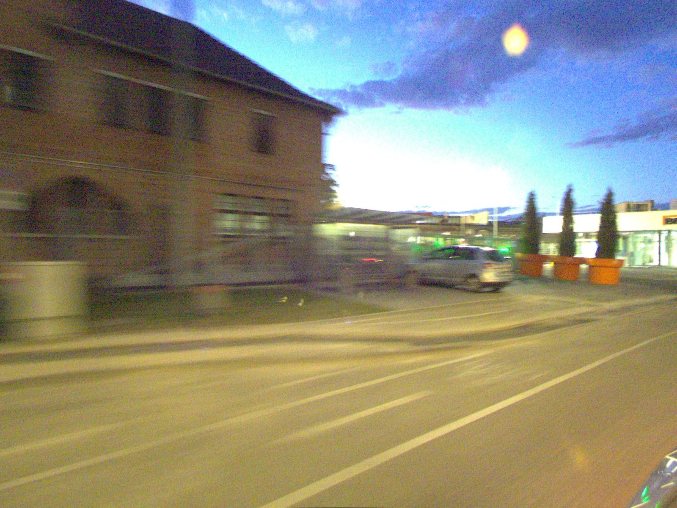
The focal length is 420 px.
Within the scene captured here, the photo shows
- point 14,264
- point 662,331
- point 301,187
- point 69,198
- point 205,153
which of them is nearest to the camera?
point 662,331

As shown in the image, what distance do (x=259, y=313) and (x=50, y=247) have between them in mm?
6698

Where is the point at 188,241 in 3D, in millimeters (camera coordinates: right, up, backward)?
(-4861, 408, -13624)

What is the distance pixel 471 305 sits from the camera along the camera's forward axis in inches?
457

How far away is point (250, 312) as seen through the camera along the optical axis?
9.09 m

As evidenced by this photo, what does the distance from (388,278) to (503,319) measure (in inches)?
270

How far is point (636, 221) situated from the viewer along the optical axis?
37.7 meters

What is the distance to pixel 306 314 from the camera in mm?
9119

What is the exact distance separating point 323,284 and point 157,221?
5.44 m

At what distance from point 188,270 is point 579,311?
1148cm

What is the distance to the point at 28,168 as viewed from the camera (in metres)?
10.9

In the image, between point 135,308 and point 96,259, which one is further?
point 96,259

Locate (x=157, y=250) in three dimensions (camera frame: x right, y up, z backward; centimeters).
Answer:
(-553, 11, -1287)

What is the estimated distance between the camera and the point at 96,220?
1207 centimetres

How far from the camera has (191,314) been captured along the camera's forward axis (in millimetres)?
8445

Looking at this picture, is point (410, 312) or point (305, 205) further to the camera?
point (305, 205)

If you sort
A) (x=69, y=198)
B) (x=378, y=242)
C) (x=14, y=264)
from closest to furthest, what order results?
1. (x=14, y=264)
2. (x=69, y=198)
3. (x=378, y=242)

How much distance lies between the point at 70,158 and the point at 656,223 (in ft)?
141

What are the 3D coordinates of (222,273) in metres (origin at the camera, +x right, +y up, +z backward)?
(-3.66, -0.59, -13.33)

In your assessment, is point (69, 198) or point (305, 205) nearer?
point (69, 198)

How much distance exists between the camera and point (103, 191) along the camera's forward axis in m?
12.2

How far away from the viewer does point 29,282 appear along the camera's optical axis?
6551 millimetres

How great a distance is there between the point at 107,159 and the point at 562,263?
69.4 feet
